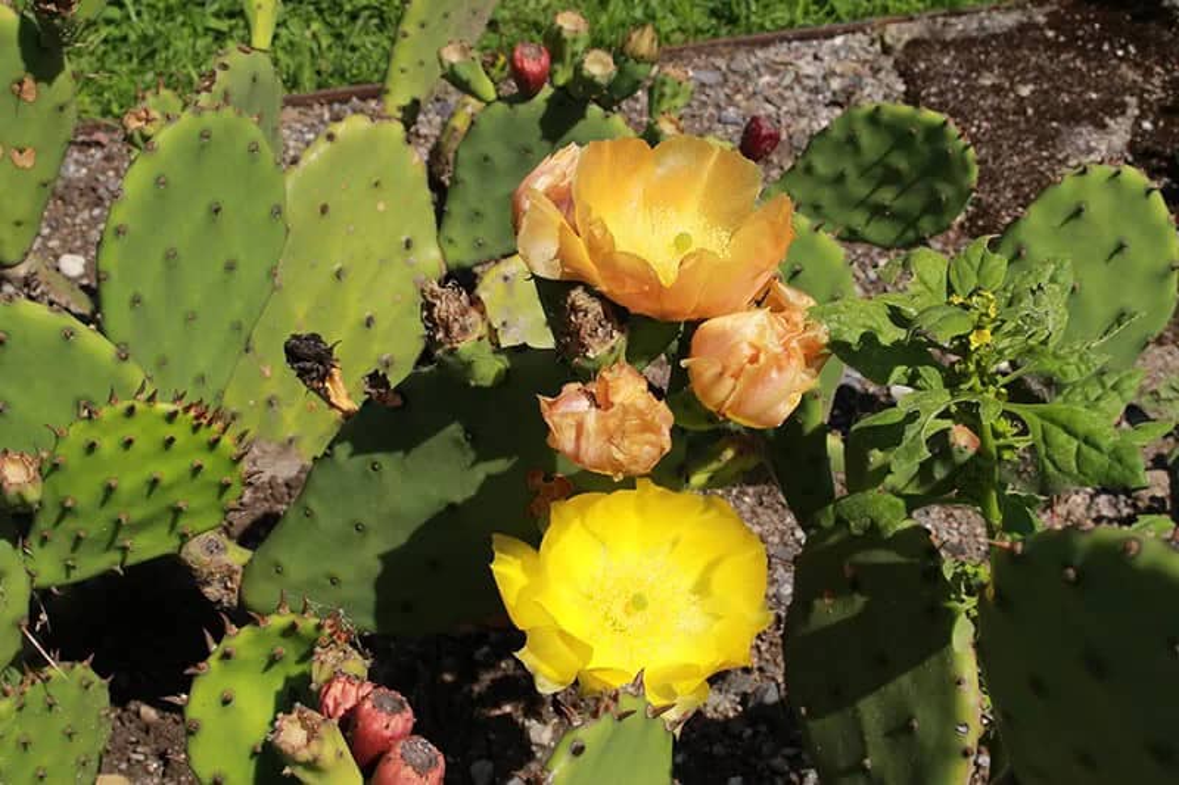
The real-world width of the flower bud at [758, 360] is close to four centimetres.
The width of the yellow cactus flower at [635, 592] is eight centimetres.
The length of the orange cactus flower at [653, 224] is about eight centimetres.
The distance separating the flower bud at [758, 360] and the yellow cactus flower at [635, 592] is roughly ten centimetres.
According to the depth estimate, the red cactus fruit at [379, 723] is fifty-four centimetres from the camera.
